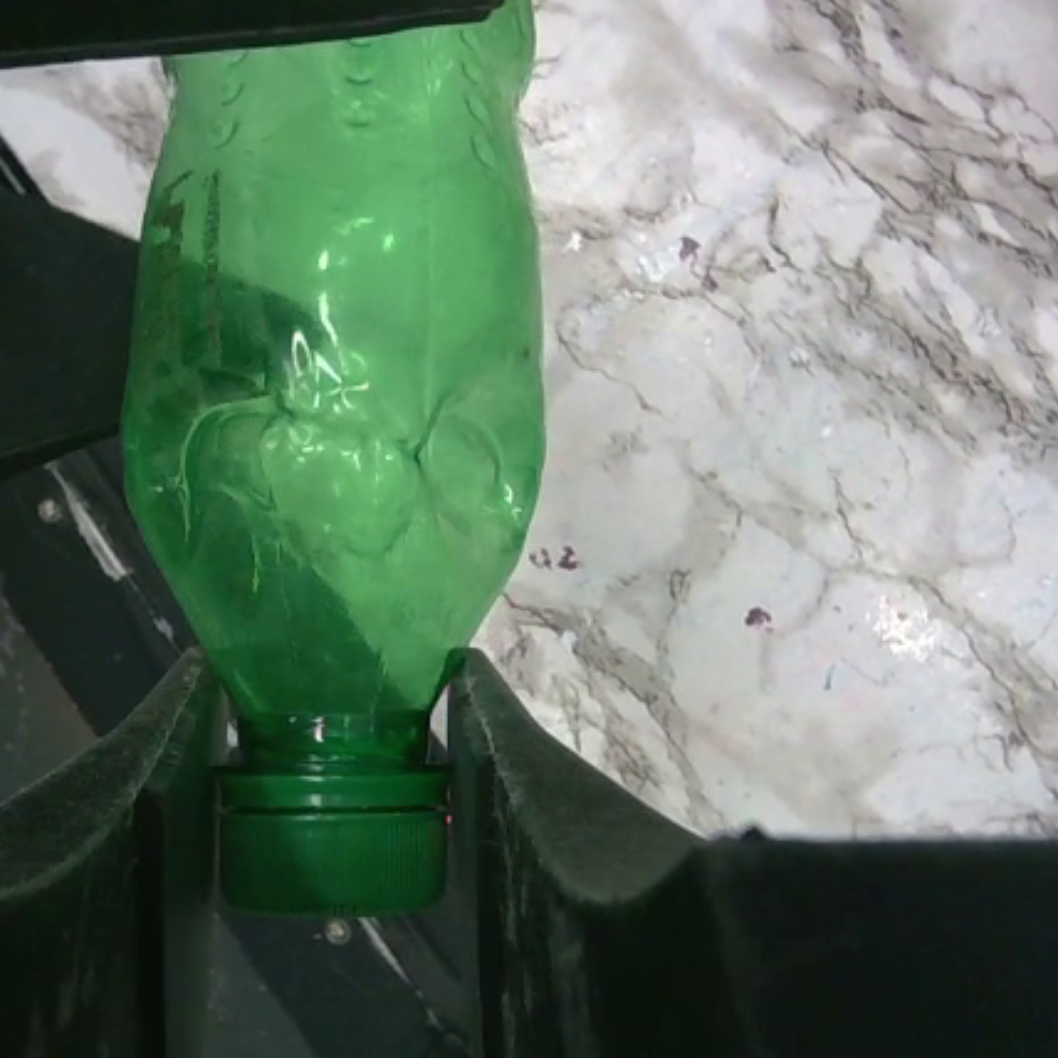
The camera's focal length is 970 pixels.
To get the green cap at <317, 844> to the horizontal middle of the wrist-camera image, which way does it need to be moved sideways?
Right

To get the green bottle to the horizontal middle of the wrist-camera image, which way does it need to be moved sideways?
Right

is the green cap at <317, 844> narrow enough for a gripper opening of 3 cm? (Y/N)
Y

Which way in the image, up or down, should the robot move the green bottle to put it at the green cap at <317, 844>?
Down

